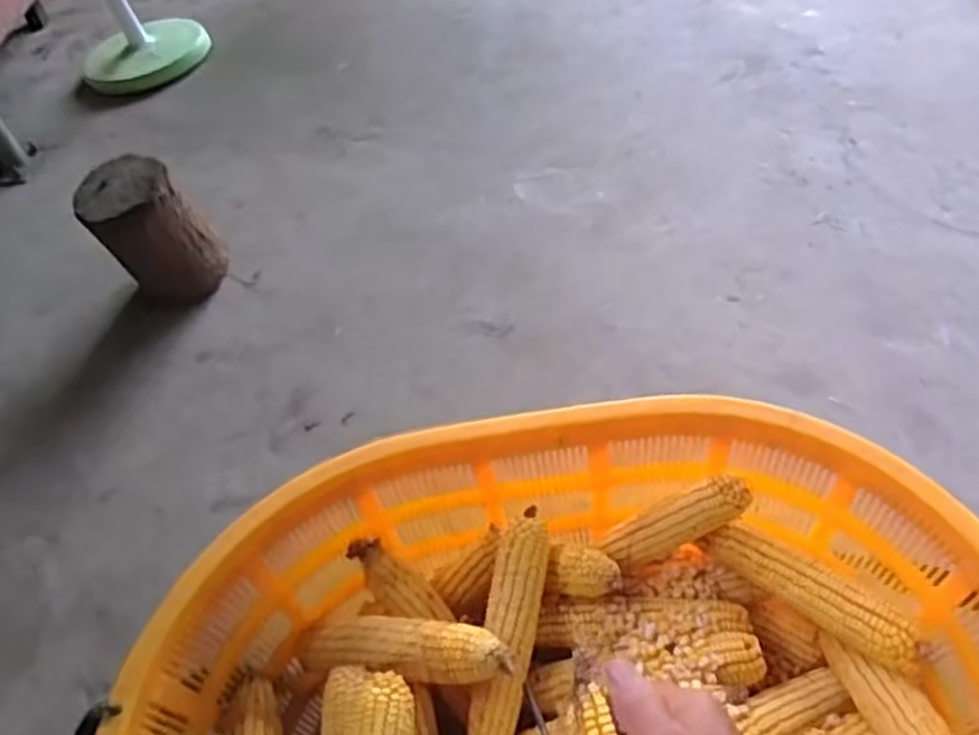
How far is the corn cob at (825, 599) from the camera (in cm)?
63.0
